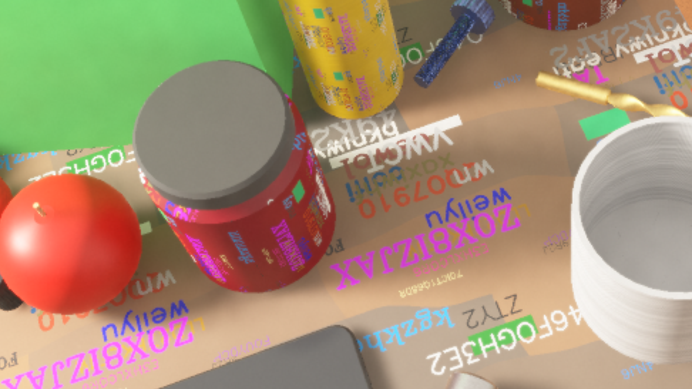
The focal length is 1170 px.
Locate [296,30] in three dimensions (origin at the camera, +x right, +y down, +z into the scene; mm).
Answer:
(-24, -82, 582)

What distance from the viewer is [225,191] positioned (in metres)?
0.52

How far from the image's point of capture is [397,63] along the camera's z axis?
0.63m

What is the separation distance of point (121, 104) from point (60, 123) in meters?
0.04

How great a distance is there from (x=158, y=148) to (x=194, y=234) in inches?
1.76

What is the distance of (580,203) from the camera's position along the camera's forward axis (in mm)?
528

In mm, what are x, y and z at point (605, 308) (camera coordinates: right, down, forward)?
(118, 52, 529)

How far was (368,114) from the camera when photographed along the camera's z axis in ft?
2.10

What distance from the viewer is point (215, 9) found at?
552 mm

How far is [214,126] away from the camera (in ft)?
1.75

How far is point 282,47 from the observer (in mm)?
646

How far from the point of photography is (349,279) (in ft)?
1.98
